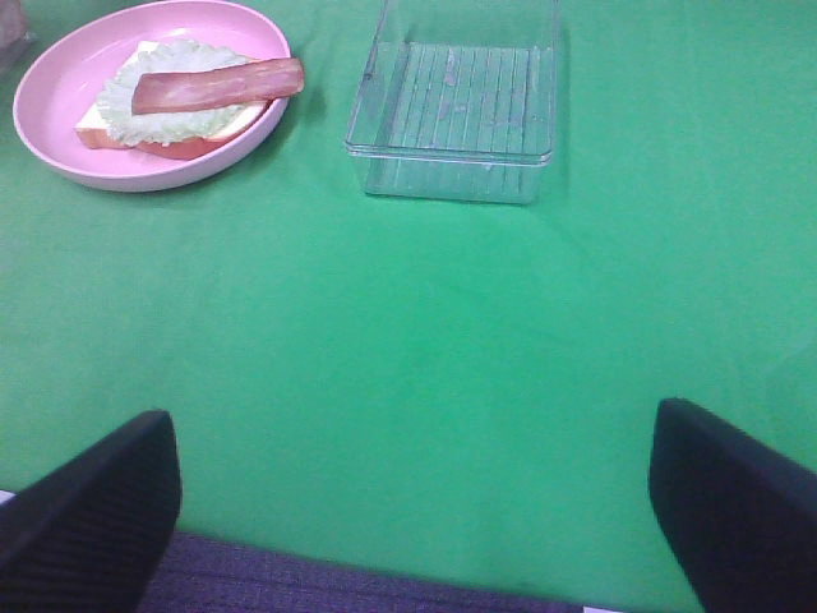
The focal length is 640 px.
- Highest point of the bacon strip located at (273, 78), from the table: 4.4 cm
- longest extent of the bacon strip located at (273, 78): 11.6 cm
